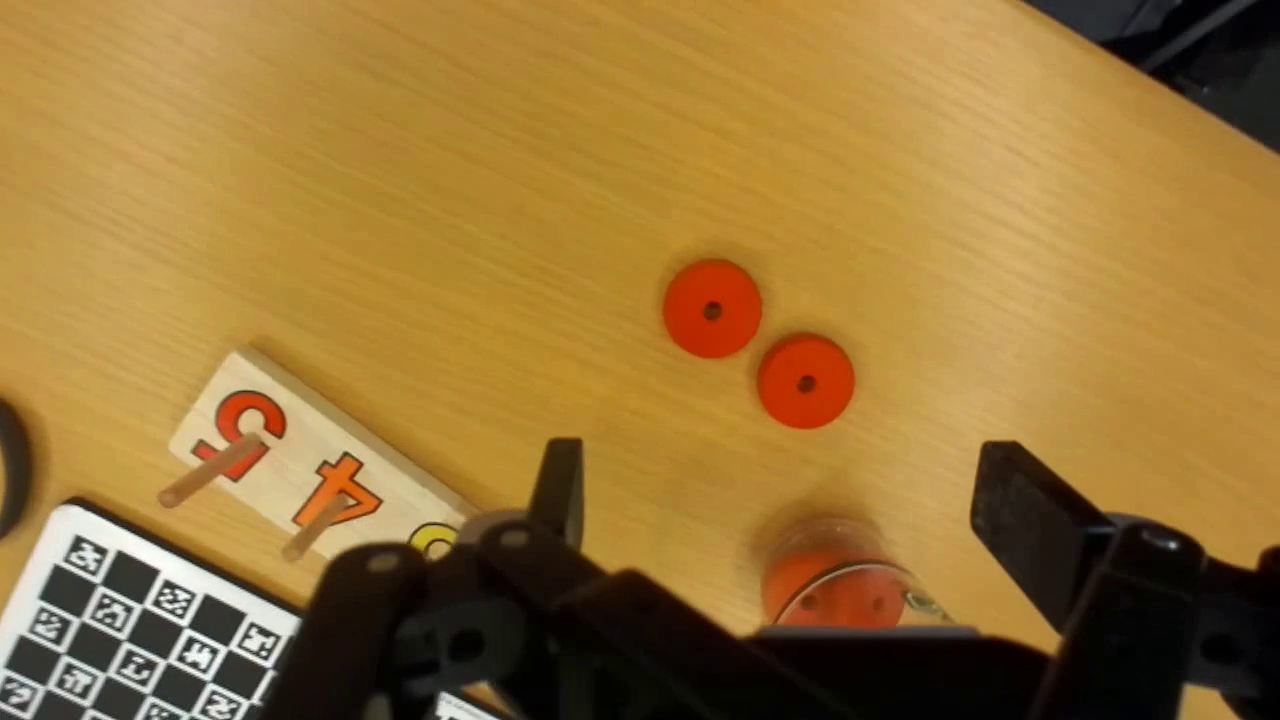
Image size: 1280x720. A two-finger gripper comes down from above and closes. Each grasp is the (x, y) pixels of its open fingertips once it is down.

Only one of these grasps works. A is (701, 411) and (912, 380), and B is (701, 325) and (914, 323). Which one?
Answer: A

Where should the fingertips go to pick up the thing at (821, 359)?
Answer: [[735, 412], [873, 342]]

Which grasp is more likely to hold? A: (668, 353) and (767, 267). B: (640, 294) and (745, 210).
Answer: A

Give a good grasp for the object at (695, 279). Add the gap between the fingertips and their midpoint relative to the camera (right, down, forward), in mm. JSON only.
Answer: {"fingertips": [[638, 325], [787, 286]], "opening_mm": 58, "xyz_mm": [26, -22, 276]}

